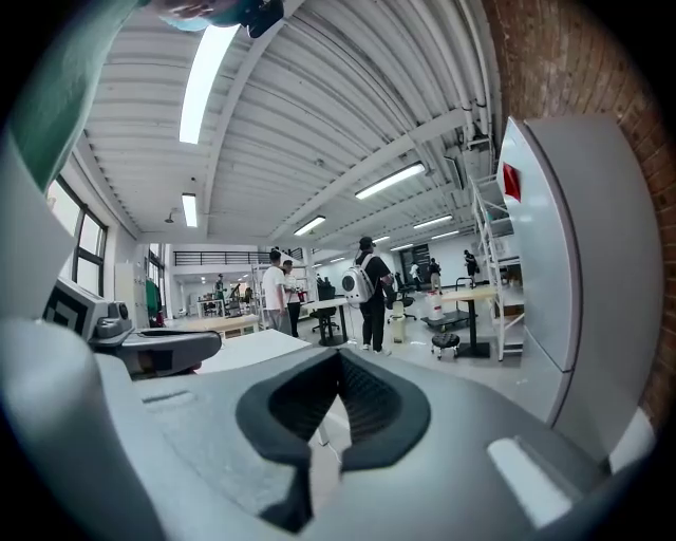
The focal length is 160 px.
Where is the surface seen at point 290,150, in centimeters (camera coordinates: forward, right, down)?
(180.2, -65.9, -164.1)

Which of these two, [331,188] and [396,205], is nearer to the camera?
[331,188]

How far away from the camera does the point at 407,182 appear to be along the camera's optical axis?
2884mm

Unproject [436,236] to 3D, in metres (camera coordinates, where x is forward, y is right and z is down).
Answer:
(4.202, 2.871, -1.034)

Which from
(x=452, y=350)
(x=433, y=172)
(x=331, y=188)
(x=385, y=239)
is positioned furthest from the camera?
(x=385, y=239)

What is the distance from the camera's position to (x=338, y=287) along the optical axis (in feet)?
16.113

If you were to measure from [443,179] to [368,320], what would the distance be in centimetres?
329.6

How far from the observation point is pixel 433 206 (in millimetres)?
3993

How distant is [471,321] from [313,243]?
4405mm

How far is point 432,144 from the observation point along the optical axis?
1.827 m

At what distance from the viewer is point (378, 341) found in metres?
2.008

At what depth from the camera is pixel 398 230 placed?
4.590m

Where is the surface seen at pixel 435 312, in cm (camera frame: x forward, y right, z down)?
(250.7, 169.9, 72.7)

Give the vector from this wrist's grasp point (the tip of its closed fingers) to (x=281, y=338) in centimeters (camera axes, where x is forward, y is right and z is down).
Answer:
(84.8, -37.1, 38.8)

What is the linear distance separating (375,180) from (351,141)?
44.51 inches

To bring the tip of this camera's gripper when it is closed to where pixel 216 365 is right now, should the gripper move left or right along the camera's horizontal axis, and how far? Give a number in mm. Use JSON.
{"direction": "left", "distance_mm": 558}

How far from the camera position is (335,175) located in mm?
2529

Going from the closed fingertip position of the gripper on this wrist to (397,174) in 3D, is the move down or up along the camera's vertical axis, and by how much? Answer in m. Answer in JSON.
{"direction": "up", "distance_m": 1.458}

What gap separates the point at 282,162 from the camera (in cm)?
198.4

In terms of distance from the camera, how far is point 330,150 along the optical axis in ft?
6.294

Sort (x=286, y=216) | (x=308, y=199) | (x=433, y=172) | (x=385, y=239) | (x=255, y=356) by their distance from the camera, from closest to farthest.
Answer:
(x=255, y=356) < (x=433, y=172) < (x=308, y=199) < (x=286, y=216) < (x=385, y=239)

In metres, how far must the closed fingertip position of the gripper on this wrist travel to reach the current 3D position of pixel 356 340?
2.925

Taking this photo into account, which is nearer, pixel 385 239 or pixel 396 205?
pixel 396 205

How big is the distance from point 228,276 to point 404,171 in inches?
213.67

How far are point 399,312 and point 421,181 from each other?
106.16 inches

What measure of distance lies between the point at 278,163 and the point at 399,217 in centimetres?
360.4
